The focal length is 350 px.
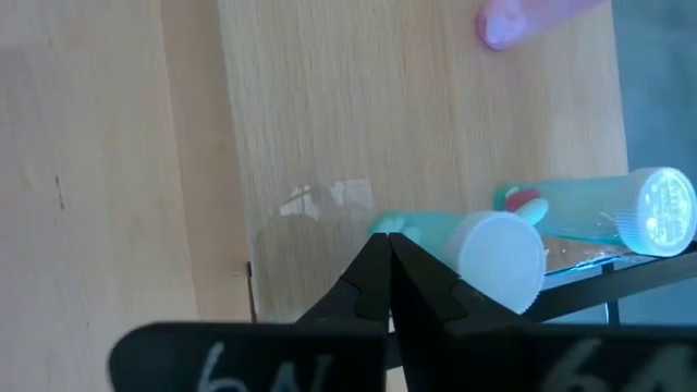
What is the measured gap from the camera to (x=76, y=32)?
0.774 ft

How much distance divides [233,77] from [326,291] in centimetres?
8.8

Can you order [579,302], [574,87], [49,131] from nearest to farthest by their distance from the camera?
[579,302] → [574,87] → [49,131]

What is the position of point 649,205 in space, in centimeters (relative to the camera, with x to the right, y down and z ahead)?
(9.5, 0.4, 10.9)

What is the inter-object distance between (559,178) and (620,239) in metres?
0.070

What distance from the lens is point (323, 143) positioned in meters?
0.139

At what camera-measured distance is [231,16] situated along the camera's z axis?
129mm

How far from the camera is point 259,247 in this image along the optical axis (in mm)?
130

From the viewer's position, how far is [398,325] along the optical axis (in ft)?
0.274

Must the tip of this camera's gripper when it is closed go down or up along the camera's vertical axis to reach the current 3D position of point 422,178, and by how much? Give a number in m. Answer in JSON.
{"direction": "up", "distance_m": 0.025}

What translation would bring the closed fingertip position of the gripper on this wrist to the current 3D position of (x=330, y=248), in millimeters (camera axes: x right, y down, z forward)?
(-18, 4, 29)

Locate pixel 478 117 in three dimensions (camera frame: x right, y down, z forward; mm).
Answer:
(60, -35, 162)

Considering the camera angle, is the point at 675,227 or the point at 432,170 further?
the point at 432,170

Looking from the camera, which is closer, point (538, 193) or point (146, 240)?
point (538, 193)

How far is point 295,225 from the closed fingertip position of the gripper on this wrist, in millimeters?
40

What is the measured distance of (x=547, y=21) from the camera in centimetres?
13.7

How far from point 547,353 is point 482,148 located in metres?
0.139

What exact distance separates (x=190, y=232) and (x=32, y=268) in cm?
9.7

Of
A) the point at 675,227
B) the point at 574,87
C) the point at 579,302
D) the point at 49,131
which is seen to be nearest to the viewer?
the point at 675,227

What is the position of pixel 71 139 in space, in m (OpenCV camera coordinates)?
(-0.187, -0.035, 0.234)

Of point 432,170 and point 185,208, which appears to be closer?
point 432,170

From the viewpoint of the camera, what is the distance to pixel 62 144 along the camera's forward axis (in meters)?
0.232

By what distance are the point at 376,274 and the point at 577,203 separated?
9.0 cm

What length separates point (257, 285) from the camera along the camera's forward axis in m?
0.130

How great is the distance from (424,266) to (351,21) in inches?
4.23

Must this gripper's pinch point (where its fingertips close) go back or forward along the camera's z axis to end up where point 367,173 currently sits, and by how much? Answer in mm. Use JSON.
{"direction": "forward", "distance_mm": 35}

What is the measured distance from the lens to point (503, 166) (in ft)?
0.543
